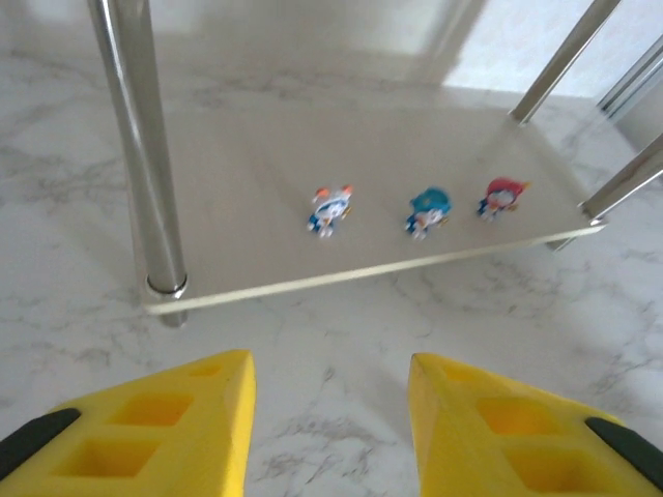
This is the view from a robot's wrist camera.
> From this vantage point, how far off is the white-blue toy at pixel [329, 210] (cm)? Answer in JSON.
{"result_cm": 32.8}
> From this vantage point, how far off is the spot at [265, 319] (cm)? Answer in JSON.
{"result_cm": 36.7}
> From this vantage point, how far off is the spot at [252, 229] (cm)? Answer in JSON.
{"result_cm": 33.8}
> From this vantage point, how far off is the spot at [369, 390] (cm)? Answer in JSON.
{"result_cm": 35.5}
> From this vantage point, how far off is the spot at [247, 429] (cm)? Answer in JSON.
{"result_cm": 9.0}
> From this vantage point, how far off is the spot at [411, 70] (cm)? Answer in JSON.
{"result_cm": 62.5}
